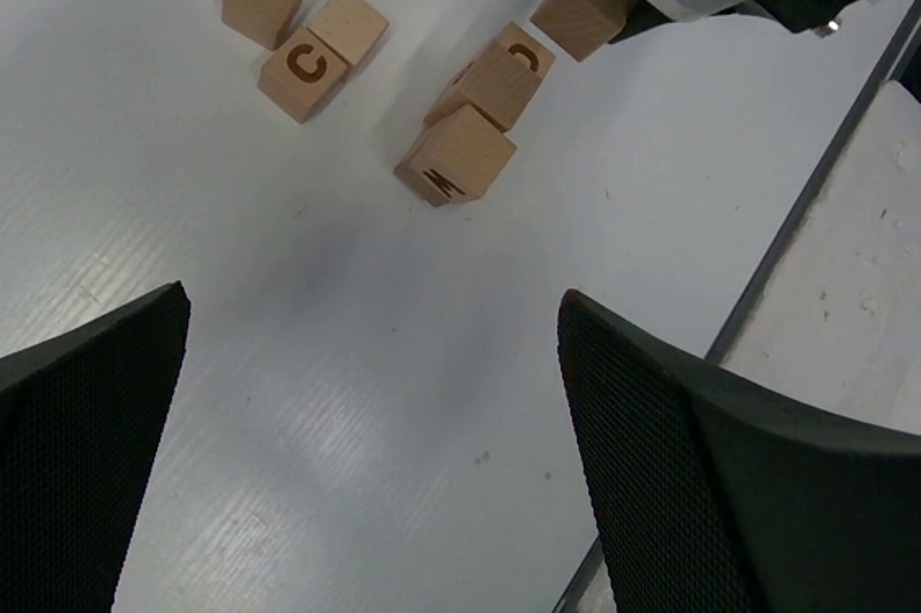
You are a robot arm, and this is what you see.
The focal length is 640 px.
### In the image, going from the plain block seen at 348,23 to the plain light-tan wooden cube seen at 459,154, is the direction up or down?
down

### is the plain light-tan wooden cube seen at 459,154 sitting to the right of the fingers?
Yes

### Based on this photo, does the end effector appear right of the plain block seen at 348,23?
Yes

